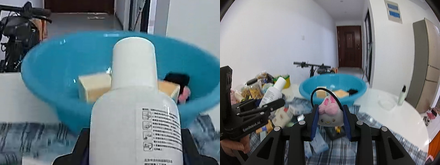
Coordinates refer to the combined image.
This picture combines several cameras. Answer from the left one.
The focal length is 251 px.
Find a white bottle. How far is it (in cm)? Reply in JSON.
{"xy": [136, 146], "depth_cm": 8.4}
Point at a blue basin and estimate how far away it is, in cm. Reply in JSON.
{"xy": [71, 67], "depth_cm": 48.3}
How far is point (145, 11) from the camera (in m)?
2.602
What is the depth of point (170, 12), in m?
1.617
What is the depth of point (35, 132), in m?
0.354
